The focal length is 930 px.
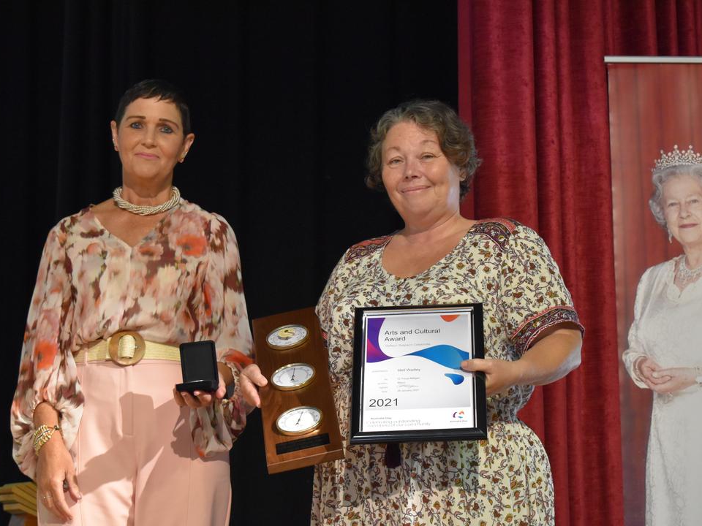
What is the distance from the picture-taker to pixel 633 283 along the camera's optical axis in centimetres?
309

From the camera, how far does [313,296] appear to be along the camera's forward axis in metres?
3.52

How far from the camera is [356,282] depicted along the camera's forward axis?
2300 millimetres

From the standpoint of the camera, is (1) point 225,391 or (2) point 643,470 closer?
(1) point 225,391

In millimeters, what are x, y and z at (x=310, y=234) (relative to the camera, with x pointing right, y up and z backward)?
(-154, 109, -3517)

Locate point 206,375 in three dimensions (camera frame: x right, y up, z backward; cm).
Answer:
(-31, -24, -199)

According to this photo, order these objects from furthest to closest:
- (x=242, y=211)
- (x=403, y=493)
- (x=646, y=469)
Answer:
1. (x=242, y=211)
2. (x=646, y=469)
3. (x=403, y=493)

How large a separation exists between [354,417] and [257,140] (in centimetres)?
187

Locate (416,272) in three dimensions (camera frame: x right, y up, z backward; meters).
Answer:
(0.16, -0.02, -2.21)

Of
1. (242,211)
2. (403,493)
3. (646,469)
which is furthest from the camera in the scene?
(242,211)

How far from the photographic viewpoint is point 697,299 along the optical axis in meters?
2.98

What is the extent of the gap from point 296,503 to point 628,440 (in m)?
1.21

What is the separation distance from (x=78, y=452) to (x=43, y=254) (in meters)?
0.53

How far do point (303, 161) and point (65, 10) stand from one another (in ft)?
3.53

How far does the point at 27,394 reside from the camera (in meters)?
2.21

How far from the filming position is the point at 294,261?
3.52m

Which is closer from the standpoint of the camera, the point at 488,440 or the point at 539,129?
the point at 488,440

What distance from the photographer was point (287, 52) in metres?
3.62

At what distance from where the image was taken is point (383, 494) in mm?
2055

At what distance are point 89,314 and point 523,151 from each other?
65.9 inches

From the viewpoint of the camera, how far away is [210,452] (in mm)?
2238

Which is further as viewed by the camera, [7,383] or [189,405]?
[7,383]

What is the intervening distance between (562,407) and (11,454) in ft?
6.88
